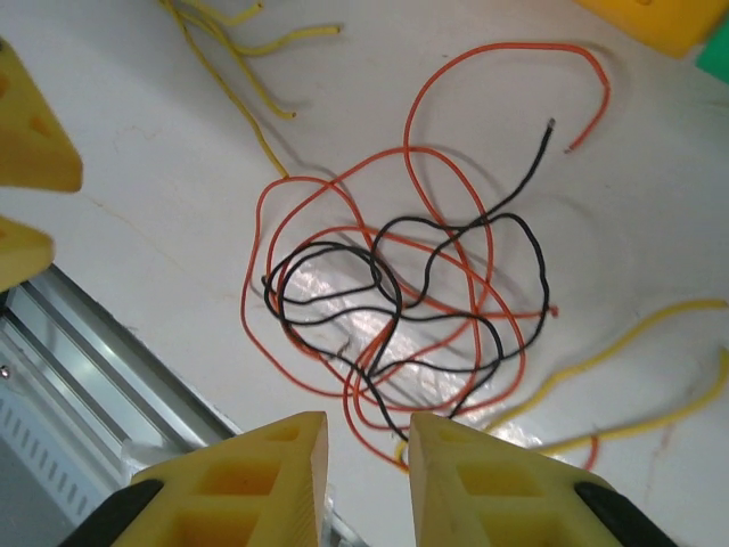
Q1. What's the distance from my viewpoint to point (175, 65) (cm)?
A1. Roughly 22.2 cm.

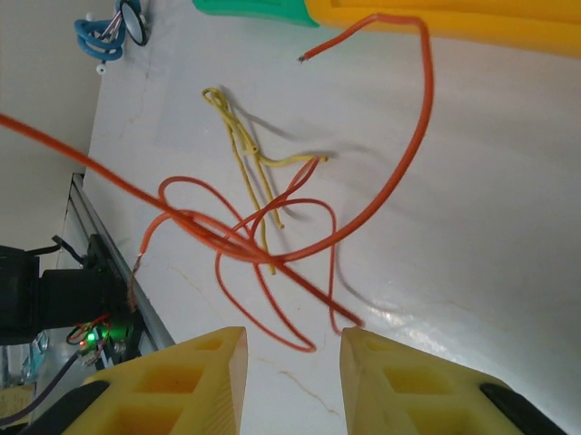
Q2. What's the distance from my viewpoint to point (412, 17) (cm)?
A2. Roughly 10.5 cm.

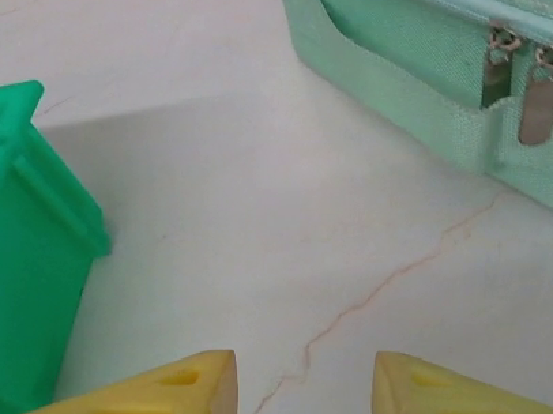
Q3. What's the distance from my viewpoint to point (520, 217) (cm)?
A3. Roughly 21.2 cm.

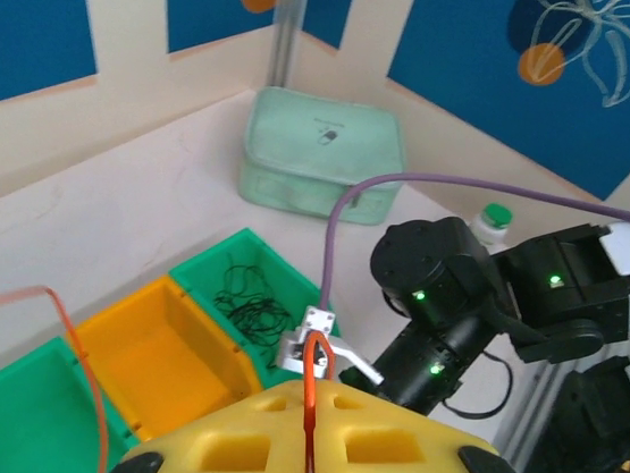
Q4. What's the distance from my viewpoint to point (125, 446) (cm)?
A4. Roughly 37.5 cm.

